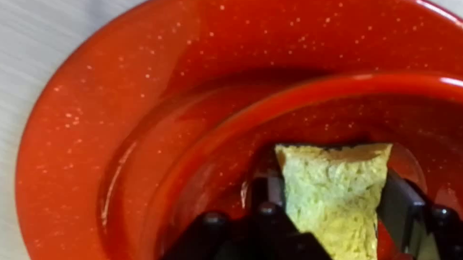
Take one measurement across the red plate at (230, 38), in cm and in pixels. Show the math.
Physical span: about 19.9 cm
Edges: (18, 209), (446, 11)
Span in pixels = sqrt((446 - 18)^2 + (209 - 11)^2) = 472 px
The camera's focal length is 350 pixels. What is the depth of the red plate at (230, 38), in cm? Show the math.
Distance = focal length * physical span / span in pixels = 350 * 19.9 / 472 = 14.8 cm
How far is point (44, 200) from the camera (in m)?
0.162
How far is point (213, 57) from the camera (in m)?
0.140
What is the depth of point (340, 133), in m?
0.164
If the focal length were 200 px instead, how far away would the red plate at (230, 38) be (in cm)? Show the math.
Distance = focal length * physical span / span in pixels = 200 * 19.9 / 472 = 8.4 cm
